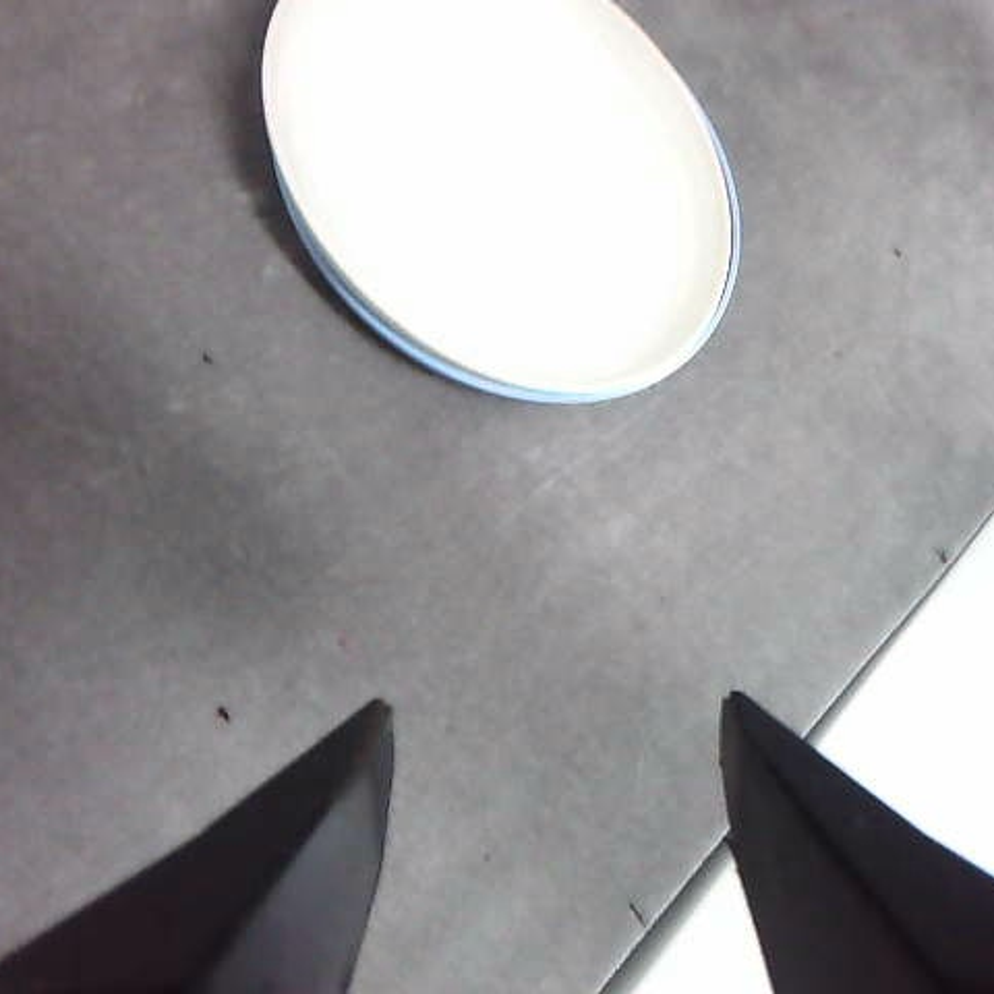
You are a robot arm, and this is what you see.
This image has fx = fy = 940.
**Question:** How much approach distance remains between the fingertips and the white plate at (506,187) in centimetres? Round it.
**Answer:** Measured along the approach axis, the fingertips are short of the white plate at (506,187) by 32 centimetres.

**Question:** Do we move right or left to line up with the white plate at (506,187)?
**Answer:** The white plate at (506,187) is positioned to the gripper's left.

**Question:** To point directly at the white plate at (506,187), which way does the arm need to shift in the wrist camera view, upward or downward?
**Answer:** In the gripper's camera frame, the direction toward the white plate at (506,187) is up.

